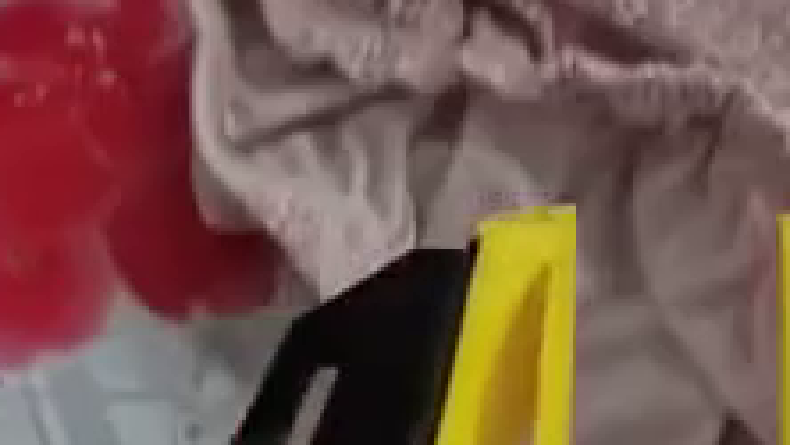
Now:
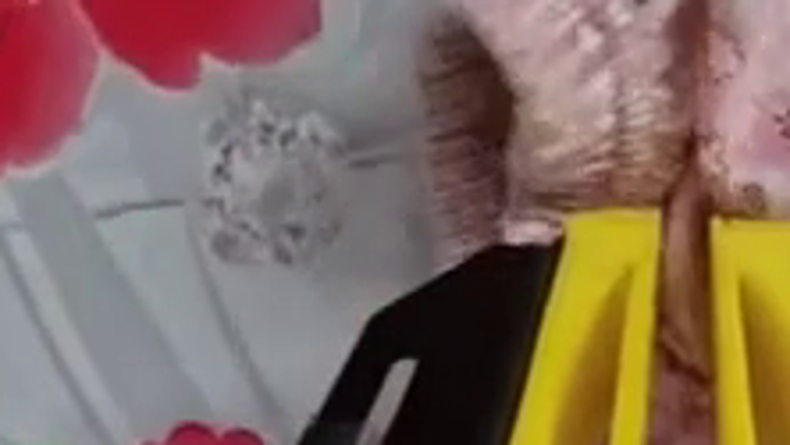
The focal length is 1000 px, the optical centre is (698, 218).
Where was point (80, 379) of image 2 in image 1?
out of view
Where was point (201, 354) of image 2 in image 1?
out of view
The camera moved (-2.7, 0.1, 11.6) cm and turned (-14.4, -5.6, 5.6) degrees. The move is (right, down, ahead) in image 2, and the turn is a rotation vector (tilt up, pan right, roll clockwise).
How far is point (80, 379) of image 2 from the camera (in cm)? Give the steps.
Same point in image 1: out of view, so can't triangulate
Depth ≈ 19.2 cm
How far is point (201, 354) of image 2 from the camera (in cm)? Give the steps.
Same point in image 1: out of view, so can't triangulate
Depth ≈ 19.7 cm
